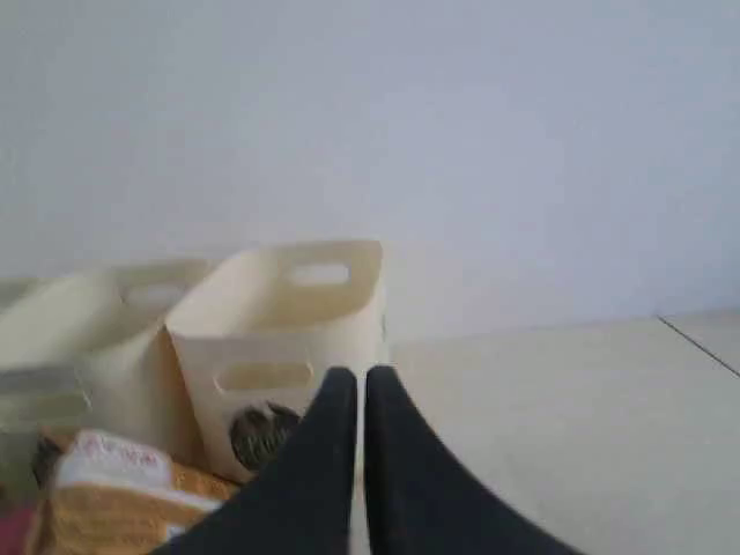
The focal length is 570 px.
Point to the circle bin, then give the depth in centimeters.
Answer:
[271,311], 68.0 centimeters

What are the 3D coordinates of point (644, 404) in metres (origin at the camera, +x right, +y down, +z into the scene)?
(0.263, 0.143, 0.546)

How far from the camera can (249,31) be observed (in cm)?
59.3

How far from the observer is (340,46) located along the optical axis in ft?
1.972

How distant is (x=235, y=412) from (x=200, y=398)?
0.104ft

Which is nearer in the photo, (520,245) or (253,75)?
(253,75)

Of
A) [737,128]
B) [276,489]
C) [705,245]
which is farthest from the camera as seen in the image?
[705,245]

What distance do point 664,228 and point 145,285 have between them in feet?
2.024

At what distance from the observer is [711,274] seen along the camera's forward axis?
0.697m

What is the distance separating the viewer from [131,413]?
462 mm

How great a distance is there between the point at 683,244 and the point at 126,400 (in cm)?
62.5

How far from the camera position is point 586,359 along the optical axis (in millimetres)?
640

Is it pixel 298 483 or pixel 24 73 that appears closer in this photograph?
pixel 298 483

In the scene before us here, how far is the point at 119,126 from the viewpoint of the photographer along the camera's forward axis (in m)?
0.623

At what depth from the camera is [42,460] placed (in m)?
0.466

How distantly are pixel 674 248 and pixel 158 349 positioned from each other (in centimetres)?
58.4

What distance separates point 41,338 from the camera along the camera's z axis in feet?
1.949

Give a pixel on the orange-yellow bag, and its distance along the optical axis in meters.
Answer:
(110, 491), 0.363 meters

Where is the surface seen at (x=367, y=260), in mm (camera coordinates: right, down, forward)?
(-1, 8, 650)
